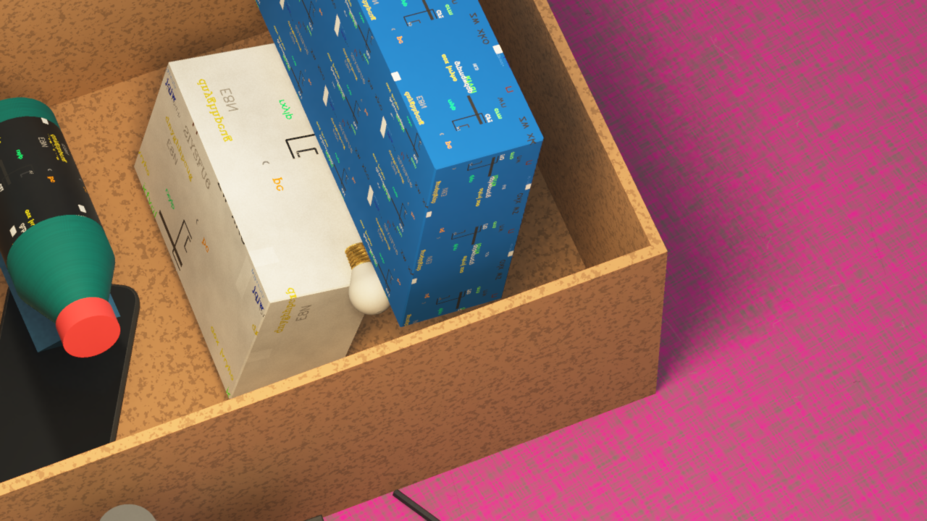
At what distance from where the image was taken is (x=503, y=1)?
1937 millimetres

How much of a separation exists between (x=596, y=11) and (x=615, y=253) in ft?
0.72

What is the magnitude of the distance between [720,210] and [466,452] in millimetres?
210

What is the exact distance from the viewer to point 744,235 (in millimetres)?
1989

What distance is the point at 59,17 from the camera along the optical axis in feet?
6.40

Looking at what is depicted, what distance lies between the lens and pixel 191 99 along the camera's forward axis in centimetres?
189.9

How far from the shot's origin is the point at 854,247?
6.510 feet

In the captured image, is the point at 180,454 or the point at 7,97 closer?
the point at 180,454

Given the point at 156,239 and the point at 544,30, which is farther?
the point at 156,239

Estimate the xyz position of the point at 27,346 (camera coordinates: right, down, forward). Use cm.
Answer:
(-23.8, 4.7, 195.1)

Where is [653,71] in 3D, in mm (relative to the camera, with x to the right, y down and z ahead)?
(109, -108, 2037)

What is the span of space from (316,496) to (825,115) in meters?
0.38

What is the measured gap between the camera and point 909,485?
191.9cm

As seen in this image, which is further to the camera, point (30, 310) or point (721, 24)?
point (721, 24)

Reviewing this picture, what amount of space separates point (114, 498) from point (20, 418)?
0.517ft

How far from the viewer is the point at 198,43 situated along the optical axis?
203.1 centimetres

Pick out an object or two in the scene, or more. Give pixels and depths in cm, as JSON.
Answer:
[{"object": "box", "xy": [250, 216], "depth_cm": 186.8}, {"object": "bulb", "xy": [365, 283], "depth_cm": 184.6}]

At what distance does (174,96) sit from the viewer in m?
1.91
